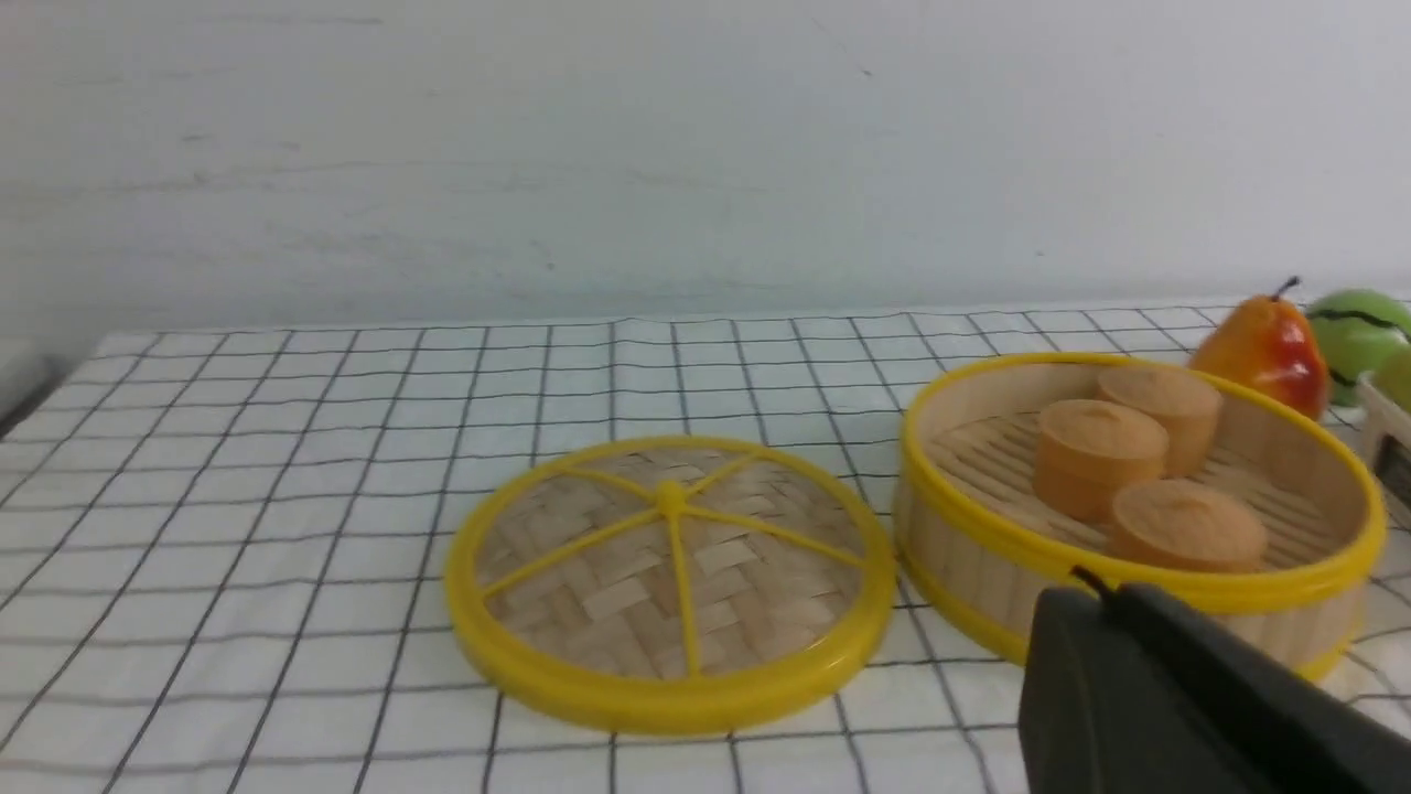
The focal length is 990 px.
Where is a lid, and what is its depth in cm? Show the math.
Pixel: (668, 571)
Endpoints: (447, 585), (893, 585)
Size in the image = 893 − 447 = 446 px
Physical size ≈ 21.3 cm
Depth = focal length × physical size / size in the image = 990 × 21.3 / 446 = 47.3 cm
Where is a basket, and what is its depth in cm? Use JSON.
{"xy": [987, 544], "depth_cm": 44.2}
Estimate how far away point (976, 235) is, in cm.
79.7
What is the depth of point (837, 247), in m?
0.79
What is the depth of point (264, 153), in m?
0.71
